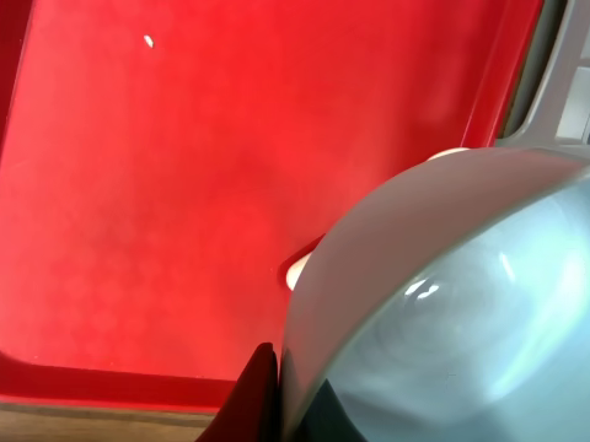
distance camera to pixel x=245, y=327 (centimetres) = 25.4
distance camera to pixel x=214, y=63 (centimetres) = 21.8
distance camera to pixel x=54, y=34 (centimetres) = 18.8
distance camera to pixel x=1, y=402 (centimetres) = 21.4
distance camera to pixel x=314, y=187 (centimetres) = 25.3
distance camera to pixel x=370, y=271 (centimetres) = 7.3
